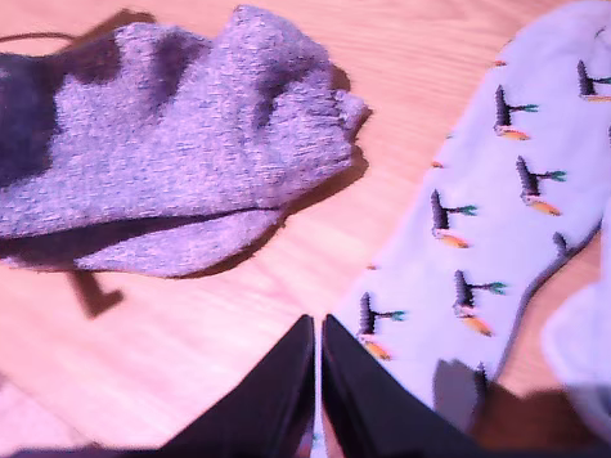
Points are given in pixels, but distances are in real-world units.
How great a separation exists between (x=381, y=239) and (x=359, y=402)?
188 millimetres

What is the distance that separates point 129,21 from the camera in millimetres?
351

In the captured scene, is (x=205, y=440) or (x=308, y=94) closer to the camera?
(x=205, y=440)

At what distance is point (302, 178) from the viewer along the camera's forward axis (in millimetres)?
272

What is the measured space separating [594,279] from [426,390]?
91 mm

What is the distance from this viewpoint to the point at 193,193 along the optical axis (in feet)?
0.879

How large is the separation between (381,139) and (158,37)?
0.118 metres

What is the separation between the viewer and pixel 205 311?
0.277 meters

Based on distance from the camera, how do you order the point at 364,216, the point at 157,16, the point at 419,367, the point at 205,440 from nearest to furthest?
the point at 205,440 < the point at 419,367 < the point at 364,216 < the point at 157,16

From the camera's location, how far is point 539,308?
0.835 ft

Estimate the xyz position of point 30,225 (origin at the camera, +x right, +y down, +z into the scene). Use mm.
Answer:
(-118, -1, 252)

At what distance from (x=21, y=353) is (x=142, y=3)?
21.4 centimetres

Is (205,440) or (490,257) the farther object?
(490,257)

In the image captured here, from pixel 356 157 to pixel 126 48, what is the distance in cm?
12.1

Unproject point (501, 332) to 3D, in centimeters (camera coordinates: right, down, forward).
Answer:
(8.0, 4.3, 24.1)

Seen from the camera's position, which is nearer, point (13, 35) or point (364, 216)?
point (364, 216)

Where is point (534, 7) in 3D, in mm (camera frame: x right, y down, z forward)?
(124, -120, 313)

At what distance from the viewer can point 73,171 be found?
0.877ft

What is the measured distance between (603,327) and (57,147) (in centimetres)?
24.7

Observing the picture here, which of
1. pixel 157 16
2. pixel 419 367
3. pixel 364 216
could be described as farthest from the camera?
pixel 157 16

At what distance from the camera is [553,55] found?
0.285 metres

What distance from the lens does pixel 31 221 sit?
0.251 metres

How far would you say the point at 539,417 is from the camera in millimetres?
239
